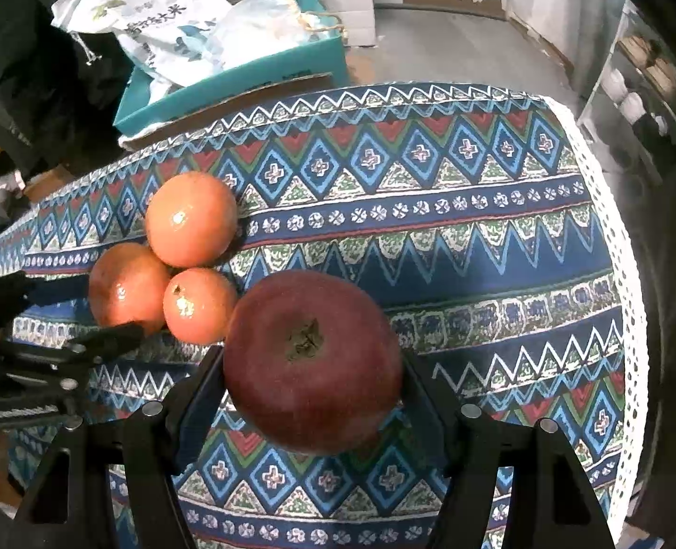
Depth to the point at (88,165), please.
Answer:
59.9 cm
What's the camera depth reading for the point at (406,361)?
Answer:
9.7 cm
Give me the depth of the point at (175,134).
Answer:
34.7 cm
